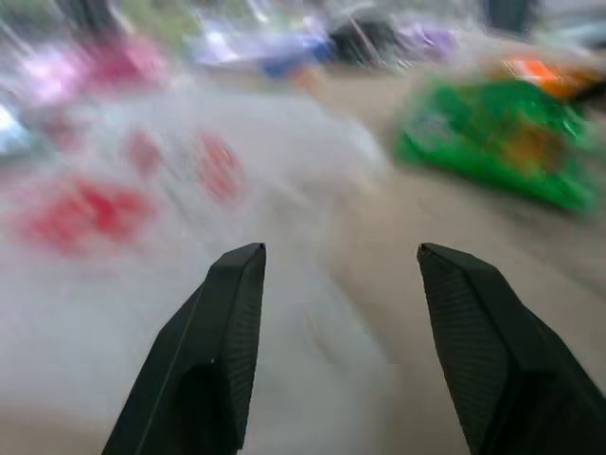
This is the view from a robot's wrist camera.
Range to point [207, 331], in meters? 0.065m
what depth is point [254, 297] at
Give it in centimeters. 8.6cm
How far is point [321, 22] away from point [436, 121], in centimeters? 35.2cm
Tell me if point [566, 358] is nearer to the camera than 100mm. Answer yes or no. yes
